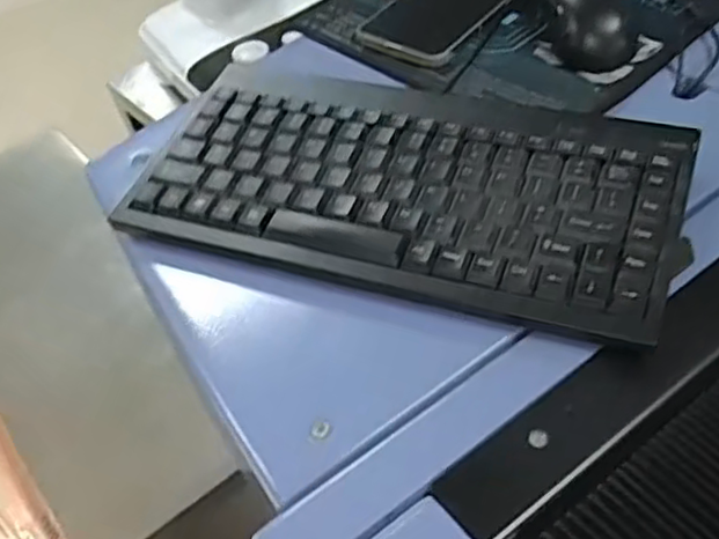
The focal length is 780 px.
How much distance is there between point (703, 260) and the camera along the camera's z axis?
389 millimetres

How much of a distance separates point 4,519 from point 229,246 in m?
0.19

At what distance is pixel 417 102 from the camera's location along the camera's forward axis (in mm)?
461

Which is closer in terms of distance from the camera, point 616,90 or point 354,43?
point 616,90

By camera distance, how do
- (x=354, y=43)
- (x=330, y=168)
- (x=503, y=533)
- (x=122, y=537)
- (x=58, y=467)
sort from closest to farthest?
(x=503, y=533) → (x=330, y=168) → (x=354, y=43) → (x=122, y=537) → (x=58, y=467)

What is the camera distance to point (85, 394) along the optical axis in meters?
0.78

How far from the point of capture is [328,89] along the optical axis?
1.556 ft

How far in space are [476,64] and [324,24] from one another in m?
0.12

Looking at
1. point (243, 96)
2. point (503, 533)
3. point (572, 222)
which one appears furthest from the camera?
point (243, 96)

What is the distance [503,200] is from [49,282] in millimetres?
631

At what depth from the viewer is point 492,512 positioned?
316 mm

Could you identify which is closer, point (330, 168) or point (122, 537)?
point (330, 168)

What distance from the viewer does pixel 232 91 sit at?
487 millimetres

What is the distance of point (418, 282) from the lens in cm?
38.6

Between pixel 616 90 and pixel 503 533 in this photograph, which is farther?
pixel 616 90

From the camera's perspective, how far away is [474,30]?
1.767 feet

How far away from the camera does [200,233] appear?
0.43m

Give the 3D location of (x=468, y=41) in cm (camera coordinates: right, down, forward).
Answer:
(7.5, -15.8, 53.9)

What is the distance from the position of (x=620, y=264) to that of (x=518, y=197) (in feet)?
0.21

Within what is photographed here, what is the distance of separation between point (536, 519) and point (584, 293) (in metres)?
0.11

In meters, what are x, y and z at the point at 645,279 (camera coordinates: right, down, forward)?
(0.133, 0.005, 0.359)

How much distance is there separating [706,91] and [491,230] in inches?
7.71

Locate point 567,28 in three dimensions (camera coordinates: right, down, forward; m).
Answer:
(0.137, -0.159, 0.510)
